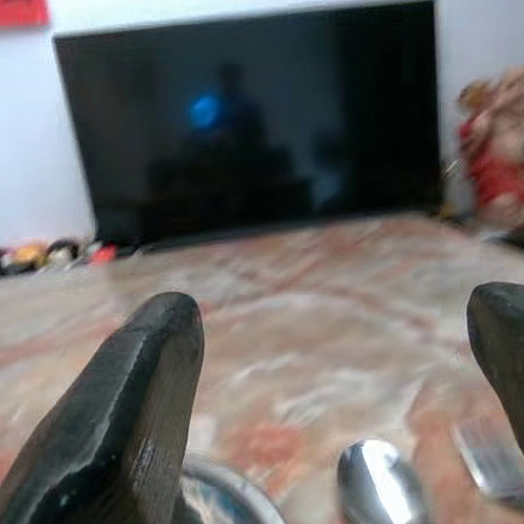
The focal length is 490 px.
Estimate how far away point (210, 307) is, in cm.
57.2
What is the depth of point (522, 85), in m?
1.400
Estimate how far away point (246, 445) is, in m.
0.307
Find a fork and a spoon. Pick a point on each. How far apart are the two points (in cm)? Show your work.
Fork: at (504, 469), depth ≈ 25.5 cm
Spoon: at (383, 493), depth ≈ 22.6 cm
Gap in the image plane ≈ 7.0 cm
Depth gap = 25.5 − 22.6 = 2.9 cm
Straight-line distance = √(gap in the image plane² + depth gap²) = √(7.0² + 2.9²) = 7.6 cm
